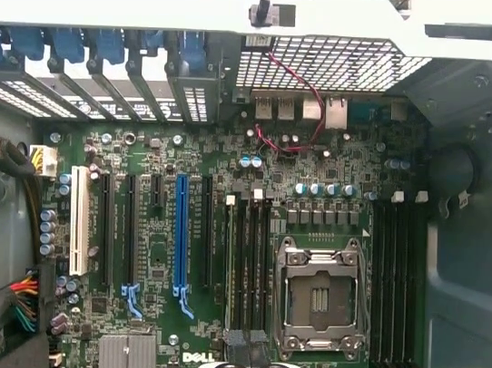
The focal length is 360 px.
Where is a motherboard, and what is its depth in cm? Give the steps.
Pixel: (199, 242)
Edges: (55, 265), (414, 240)
Span in pixels = √((414 − 55)² + (265 − 240)²) = 360 px
Real span ≈ 30.0 cm
Distance = focal length × real span / span in pixels = 360 × 30.0 / 360 = 30.0 cm
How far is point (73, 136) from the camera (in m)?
0.295
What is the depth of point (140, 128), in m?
0.297
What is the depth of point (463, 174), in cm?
26.2
